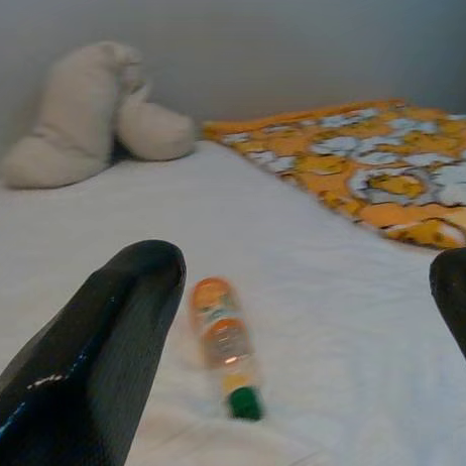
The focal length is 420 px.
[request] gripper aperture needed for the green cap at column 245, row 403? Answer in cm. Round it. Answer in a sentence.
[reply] Width-wise, the green cap at column 245, row 403 comes in at 3 cm.
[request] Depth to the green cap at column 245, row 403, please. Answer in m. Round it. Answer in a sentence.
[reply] Relative to the camera, the green cap at column 245, row 403 sits at a depth of 0.37 m.
